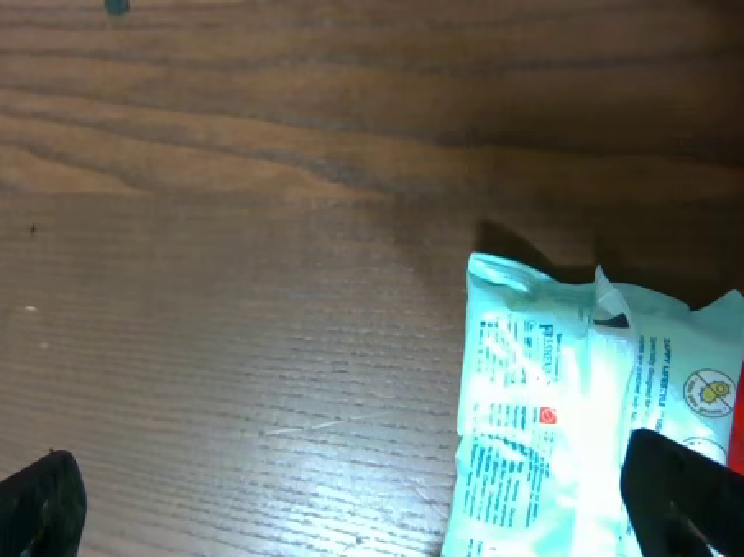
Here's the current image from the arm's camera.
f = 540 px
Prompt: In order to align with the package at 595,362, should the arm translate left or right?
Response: right

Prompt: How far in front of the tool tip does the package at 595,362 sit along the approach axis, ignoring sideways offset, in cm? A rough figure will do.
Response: around 6 centimeters

